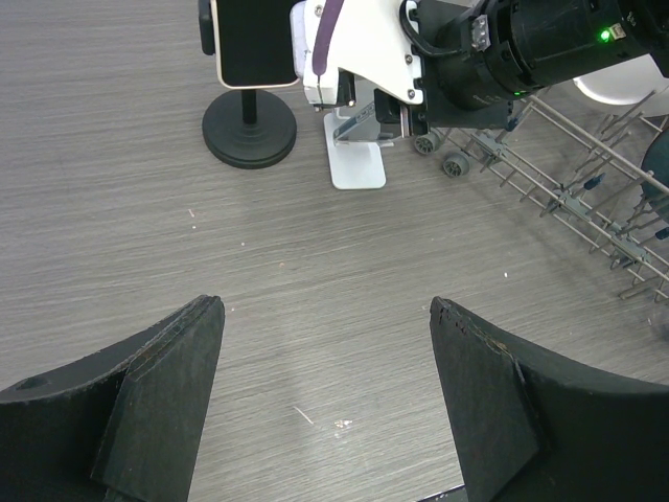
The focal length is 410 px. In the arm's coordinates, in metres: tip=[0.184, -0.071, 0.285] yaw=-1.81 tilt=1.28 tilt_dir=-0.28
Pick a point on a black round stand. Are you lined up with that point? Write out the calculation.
Black round stand: at (250, 127)
Going straight down, the gripper lands at: (288, 381)
Gap right in the image ≈ -0.057 m
Gap up in the image ≈ 0.284 m
Image right, in the arm's axes = (cos(yaw), sin(yaw)) = (cos(-1.81), sin(-1.81)) = (-0.237, -0.972)
Image up, in the arm's axes = (-sin(yaw), cos(yaw)) = (0.972, -0.237)
Move = gap right × image right + gap up × image up = -0.057 × (-0.237, -0.972) + 0.284 × (0.972, -0.237) = (0.290, -0.012) m
Target = tip + move = (0.184, -0.071) + (0.290, -0.012) = (0.474, -0.083) m
Length of the move = √(0.290² + (-0.012)²) = 0.290 m
Lined up (within 0.02 m)? 0.290 ≥ 0.02, so no
